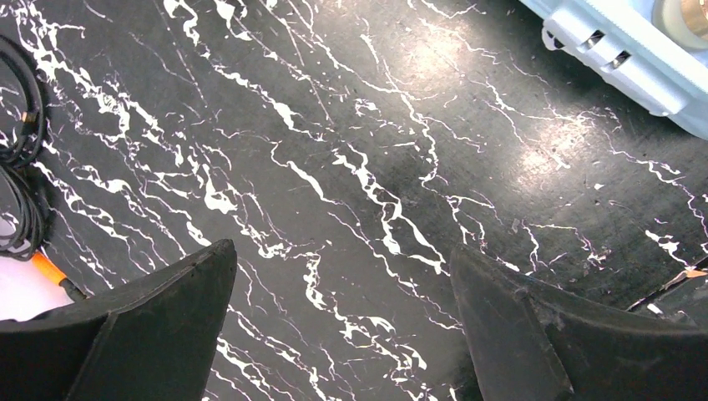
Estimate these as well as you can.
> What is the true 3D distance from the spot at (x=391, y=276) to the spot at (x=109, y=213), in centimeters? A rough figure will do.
35 centimeters
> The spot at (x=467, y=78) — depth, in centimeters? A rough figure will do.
29 centimeters
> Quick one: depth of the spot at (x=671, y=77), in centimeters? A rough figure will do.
17 centimeters
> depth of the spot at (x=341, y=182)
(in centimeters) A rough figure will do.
35 centimeters
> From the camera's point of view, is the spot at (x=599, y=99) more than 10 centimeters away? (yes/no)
yes
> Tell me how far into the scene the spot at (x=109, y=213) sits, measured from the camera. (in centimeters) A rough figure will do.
44 centimeters
